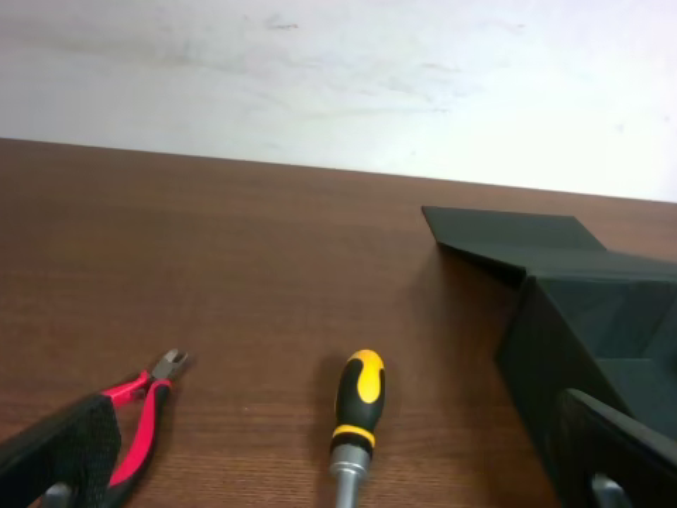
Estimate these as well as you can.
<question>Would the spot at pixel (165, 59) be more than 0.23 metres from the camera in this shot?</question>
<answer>yes</answer>
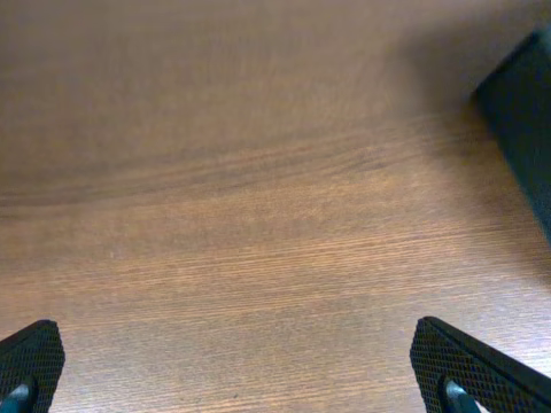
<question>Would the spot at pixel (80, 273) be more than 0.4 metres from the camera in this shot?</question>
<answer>no</answer>
